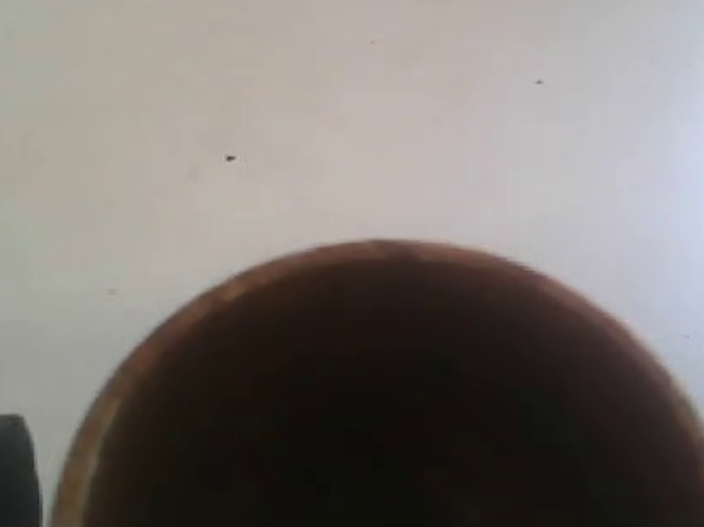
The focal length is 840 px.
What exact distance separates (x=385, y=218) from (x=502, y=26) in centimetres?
9.9

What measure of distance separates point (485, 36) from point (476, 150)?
5.8cm

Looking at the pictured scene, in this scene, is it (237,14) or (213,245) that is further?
(237,14)

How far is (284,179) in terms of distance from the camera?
0.225m

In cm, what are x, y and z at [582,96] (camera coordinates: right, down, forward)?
(6.7, -4.9, 24.6)

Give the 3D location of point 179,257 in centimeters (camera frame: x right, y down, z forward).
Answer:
(-4.2, -0.1, 20.6)

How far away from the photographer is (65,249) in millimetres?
210

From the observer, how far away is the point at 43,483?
0.163 meters

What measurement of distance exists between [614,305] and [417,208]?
0.055 m

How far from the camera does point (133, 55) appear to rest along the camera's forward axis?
0.272 metres

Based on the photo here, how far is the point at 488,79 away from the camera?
25.4 centimetres

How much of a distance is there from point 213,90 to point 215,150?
30 millimetres

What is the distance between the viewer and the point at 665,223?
20.7 centimetres

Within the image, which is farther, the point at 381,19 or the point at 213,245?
the point at 381,19

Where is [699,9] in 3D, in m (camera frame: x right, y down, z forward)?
(0.112, -0.082, 0.277)

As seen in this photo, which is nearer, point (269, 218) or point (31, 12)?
point (269, 218)

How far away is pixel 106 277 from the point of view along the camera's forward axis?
0.663 ft

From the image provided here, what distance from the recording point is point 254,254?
0.205 m

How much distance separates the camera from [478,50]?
26.5 cm

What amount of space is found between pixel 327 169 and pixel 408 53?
0.061m

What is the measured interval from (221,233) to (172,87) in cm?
6.9
